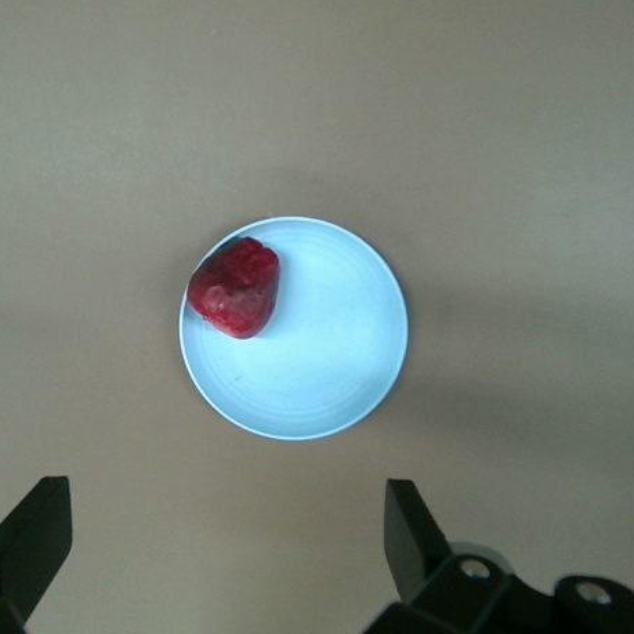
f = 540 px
Not the length, the width: how wide is the dark red apple at <234, 287> (m)? Roughly is fine.
0.07

What depth does the camera see the blue plate at <299, 381> at (m)? Roughly is fine.
0.50

How far away does the dark red apple at <234, 287> sit from the point where this was shot (m)? Roughly is fine.
0.41

